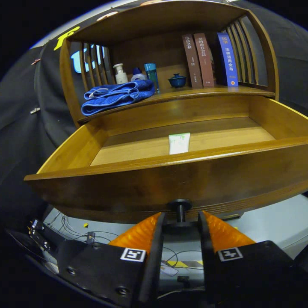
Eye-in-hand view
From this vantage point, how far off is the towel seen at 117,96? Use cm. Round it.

32

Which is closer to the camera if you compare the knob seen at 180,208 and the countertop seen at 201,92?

knob

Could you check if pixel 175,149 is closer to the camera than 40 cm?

yes

